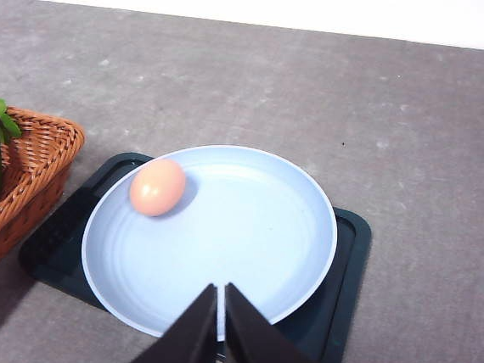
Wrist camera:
[INFO] the egg width across: 2 in
